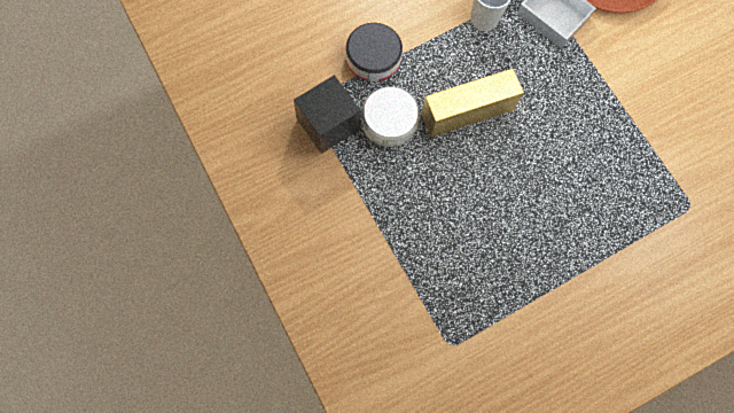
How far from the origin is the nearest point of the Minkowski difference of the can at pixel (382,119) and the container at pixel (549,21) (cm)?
23.1
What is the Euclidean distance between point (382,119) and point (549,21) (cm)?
32.4
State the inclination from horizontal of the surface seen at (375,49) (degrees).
0
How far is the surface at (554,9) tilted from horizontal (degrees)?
0
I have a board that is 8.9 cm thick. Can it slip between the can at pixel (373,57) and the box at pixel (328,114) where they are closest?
No
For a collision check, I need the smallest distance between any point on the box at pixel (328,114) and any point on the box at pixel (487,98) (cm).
9.5
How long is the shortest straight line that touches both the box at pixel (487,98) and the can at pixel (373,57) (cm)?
7.5
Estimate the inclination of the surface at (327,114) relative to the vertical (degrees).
90
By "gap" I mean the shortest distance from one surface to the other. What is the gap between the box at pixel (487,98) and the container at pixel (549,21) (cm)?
11.2
